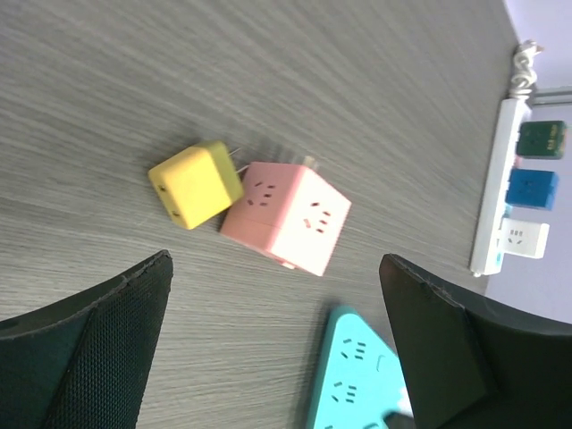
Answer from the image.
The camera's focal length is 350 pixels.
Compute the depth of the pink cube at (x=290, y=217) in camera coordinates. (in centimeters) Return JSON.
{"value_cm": 21.7}
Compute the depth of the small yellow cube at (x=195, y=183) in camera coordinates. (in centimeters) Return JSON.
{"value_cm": 20.5}
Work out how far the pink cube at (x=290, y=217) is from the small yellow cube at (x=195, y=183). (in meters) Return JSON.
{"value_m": 0.061}
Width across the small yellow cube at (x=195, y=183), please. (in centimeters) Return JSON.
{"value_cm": 4.8}
